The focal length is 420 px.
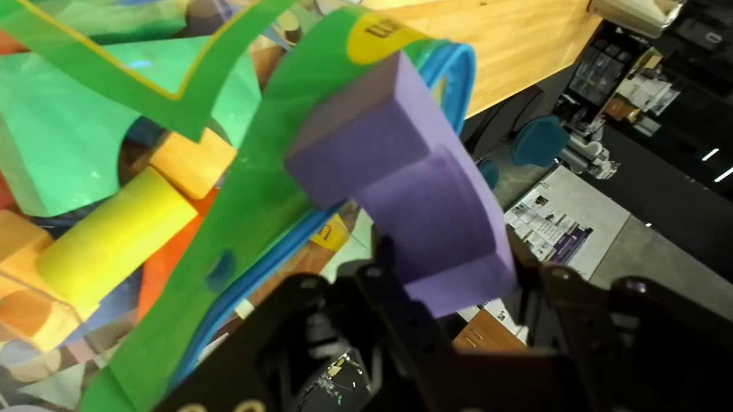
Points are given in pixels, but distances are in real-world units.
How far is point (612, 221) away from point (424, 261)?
6.008 m

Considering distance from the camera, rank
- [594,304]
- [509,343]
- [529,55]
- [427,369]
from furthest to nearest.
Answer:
[509,343], [529,55], [594,304], [427,369]

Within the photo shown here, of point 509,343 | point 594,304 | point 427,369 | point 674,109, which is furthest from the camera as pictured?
point 674,109

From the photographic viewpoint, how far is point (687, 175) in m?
4.902

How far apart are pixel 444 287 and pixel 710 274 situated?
642.7 cm

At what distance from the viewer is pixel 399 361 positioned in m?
0.086

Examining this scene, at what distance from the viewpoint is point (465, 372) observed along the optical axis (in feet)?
0.254

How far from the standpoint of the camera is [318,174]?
13.2 cm

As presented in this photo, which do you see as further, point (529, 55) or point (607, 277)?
point (607, 277)

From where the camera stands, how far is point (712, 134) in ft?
15.005

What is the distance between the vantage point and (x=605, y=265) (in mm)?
4857

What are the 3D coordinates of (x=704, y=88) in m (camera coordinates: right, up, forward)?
(3.538, 1.250, 4.423)

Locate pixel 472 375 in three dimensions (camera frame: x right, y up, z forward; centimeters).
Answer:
(2.0, -3.2, 8.0)

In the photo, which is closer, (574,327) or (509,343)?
(574,327)

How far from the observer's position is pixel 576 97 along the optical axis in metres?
4.979

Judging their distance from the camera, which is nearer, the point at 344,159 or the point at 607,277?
the point at 344,159

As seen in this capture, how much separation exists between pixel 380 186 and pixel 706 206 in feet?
20.034

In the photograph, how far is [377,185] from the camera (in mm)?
133

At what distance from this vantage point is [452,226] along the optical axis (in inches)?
5.24

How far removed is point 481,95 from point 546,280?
1.088m

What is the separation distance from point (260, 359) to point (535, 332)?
0.080 metres

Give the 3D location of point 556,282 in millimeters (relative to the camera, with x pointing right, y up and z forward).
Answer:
(54, -22, 120)

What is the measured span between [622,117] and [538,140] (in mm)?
1072
